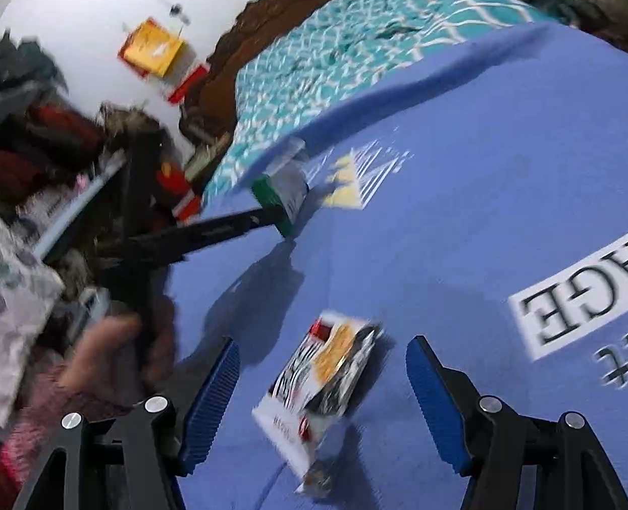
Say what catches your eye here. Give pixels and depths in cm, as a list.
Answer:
- green-and-white wrapper [285,191]: 29.5 cm
- blanket [500,197]: 16.8 cm

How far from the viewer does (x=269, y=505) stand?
127 millimetres

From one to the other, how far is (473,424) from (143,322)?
0.222m

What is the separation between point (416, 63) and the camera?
379 mm

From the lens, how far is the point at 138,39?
1.543 metres

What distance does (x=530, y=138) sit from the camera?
179 millimetres

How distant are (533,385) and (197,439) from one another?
0.122 metres

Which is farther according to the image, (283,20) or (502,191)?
(283,20)

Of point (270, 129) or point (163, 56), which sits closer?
point (270, 129)

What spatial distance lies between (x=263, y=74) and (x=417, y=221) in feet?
5.934

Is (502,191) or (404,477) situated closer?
(404,477)

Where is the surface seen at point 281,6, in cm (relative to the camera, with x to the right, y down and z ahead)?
(-23.0, -168.6, 160.4)

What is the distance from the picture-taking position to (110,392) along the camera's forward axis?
180 millimetres

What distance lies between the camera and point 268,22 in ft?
5.451

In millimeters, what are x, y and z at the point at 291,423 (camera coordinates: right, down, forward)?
(-10, 75, 124)

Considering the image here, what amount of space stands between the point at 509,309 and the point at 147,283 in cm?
23.2

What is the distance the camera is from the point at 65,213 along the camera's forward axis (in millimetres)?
1194

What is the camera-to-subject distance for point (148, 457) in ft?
0.167
